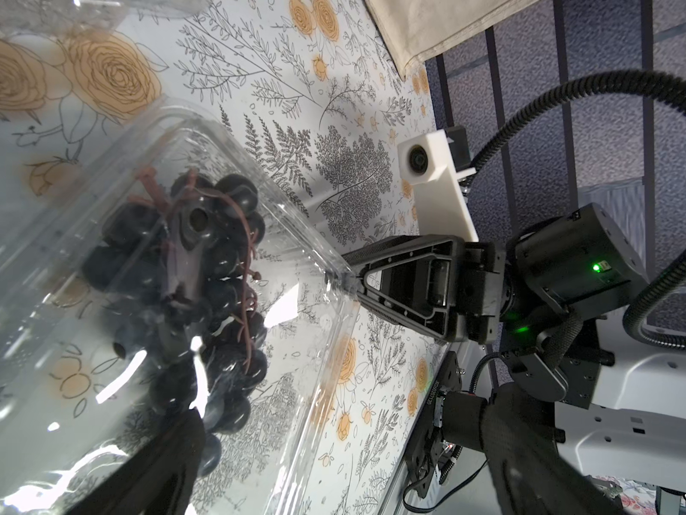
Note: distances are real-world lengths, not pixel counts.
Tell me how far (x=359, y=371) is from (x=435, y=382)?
0.207m

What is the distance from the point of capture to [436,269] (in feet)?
0.629

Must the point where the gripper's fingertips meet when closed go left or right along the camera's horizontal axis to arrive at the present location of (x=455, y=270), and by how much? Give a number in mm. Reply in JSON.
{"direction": "right", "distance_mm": 75}

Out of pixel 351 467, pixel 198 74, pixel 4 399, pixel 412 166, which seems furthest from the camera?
pixel 351 467

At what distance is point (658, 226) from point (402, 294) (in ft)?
1.715

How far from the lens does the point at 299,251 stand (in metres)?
0.231

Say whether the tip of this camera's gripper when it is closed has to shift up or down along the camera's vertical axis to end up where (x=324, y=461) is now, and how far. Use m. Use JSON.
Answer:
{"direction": "down", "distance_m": 0.106}

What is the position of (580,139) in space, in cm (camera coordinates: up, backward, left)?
(17.8, -47.0, -38.3)

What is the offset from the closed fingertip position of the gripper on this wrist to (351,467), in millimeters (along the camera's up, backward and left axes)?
(-129, -169, -9)

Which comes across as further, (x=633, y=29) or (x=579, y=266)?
(x=633, y=29)

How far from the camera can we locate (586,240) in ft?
0.607

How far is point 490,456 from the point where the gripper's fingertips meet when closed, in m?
0.047

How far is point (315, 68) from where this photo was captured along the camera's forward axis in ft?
0.857

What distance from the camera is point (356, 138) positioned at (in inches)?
12.18

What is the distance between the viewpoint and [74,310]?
123mm

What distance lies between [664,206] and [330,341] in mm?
553

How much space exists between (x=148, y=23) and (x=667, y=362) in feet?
1.312

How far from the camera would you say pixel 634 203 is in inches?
18.16

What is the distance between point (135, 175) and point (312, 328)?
0.504ft

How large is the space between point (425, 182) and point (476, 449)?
34.5 centimetres

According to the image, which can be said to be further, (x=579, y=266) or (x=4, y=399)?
(x=579, y=266)

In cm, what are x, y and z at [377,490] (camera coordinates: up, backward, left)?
(-22.2, -29.6, -3.6)

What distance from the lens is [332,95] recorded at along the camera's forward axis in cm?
27.9

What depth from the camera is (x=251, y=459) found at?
0.185 m

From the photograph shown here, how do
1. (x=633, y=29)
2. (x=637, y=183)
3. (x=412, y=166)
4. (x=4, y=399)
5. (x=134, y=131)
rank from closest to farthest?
(x=4, y=399)
(x=134, y=131)
(x=412, y=166)
(x=633, y=29)
(x=637, y=183)

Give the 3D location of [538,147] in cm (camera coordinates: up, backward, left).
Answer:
(17.7, -50.2, -33.8)
